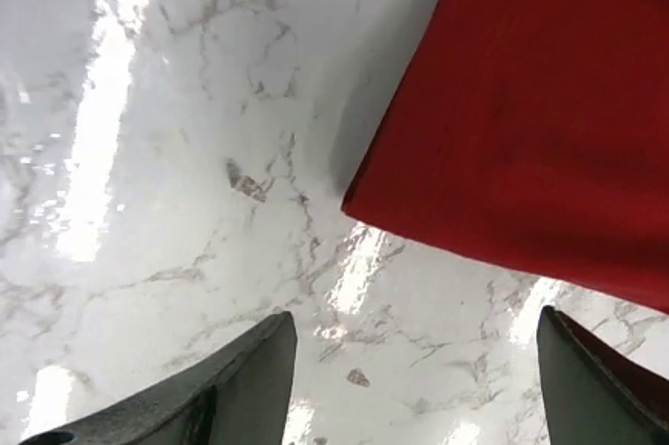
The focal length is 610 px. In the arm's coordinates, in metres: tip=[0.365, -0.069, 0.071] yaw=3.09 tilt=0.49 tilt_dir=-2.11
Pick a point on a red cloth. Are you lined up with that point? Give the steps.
Red cloth: at (649, 102)
Where the gripper would land: (372, 234)
Gap right in the image ≈ 0.091 m
Gap up in the image ≈ 0.040 m
Image right, in the arm's axes = (cos(yaw), sin(yaw)) = (cos(3.09), sin(3.09)) = (-0.999, 0.052)
Image up, in the arm's axes = (-sin(yaw), cos(yaw)) = (-0.052, -0.999)
Move = gap right × image right + gap up × image up = 0.091 × (-0.999, 0.052) + 0.040 × (-0.052, -0.999) = (-0.093, -0.035) m
New position = tip + move = (0.365, -0.069) + (-0.093, -0.035) = (0.272, -0.104) m
Length of the move = √((-0.093)² + (-0.035)²) = 0.099 m
Lined up (within 0.02 m)? 0.099 ≥ 0.02, so no
